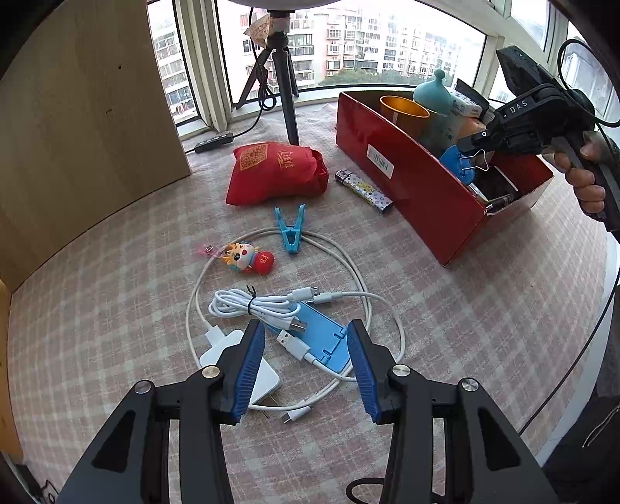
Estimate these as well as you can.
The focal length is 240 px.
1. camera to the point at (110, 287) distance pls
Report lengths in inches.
~8.6 inches.
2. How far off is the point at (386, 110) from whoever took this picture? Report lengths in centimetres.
~26.1 centimetres.
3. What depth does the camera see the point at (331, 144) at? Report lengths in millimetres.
~341 millimetres.
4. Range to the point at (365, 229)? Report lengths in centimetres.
~25.3 centimetres.
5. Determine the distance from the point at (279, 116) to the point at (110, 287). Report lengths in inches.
~16.1 inches.
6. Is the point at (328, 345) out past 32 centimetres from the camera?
No.
